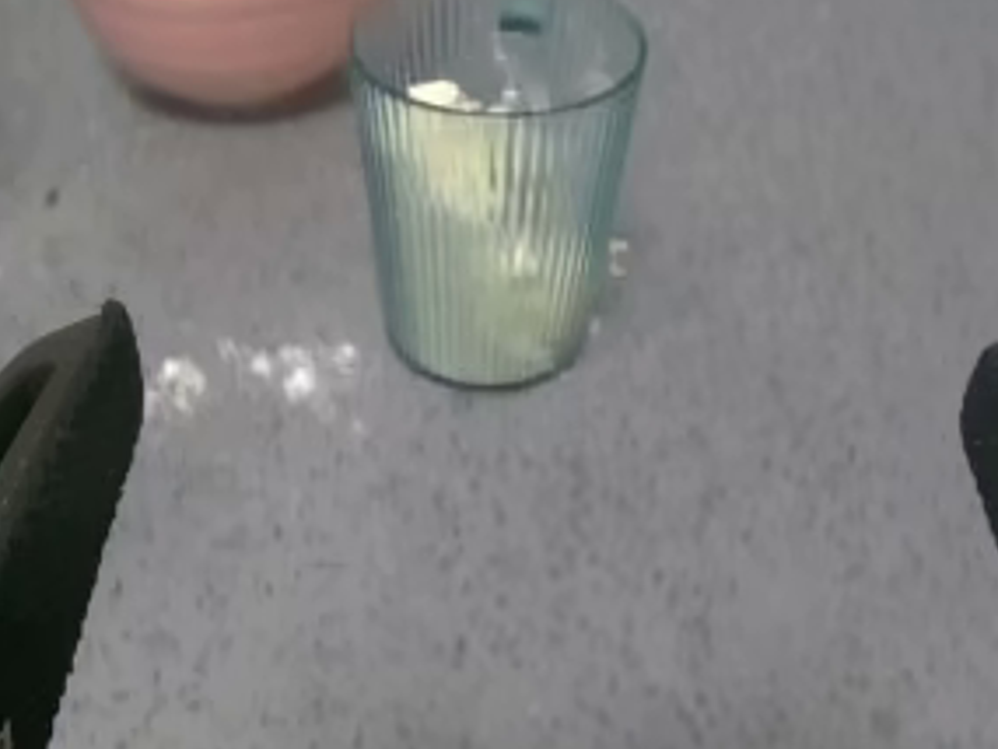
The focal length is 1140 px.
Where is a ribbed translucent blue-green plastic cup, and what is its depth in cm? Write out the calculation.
Location: (495, 176)
Opposite edges: (365, 180), (621, 180)
Apparent size = 621 − 365 = 256 px
True size ≈ 7.5 cm
Distance from the camera = focal length × true size / apparent size = 1140 × 7.5 / 256 = 33.4 cm
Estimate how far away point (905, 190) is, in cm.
45.6
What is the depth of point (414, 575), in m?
0.327
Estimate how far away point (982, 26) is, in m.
0.550
